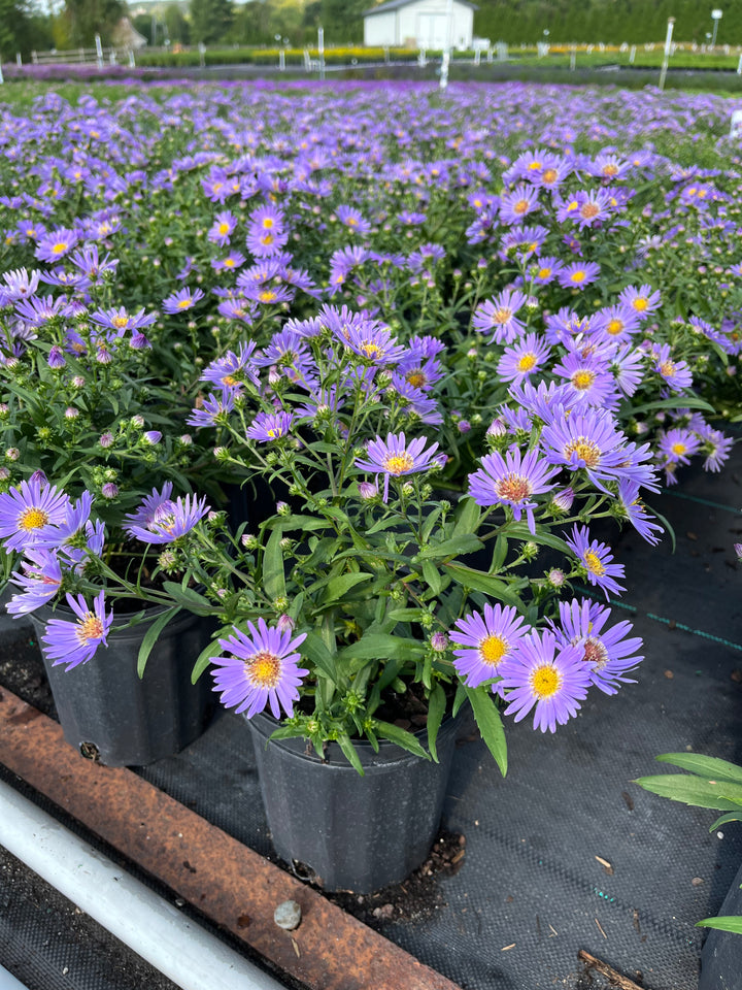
Q: how far away is the black plastic nursery pot at (352, 806) from the camera in this shot
(Unit: cm)
A: 84.7cm
Q: how far away is the green leaf at (490, 724) from the camera in this shot
(Unit: cm)
A: 76.0cm
Q: how far away is the surface at (130, 739) from the camera in this shot
(Unit: cm)
A: 100.9cm
Q: how far away is the surface at (178, 678) from the camera in this shot
(Unit: cm)
A: 99.9cm
Q: how far away is the surface at (177, 768) from the camera in this shot
(Unit: cm)
A: 104.3cm
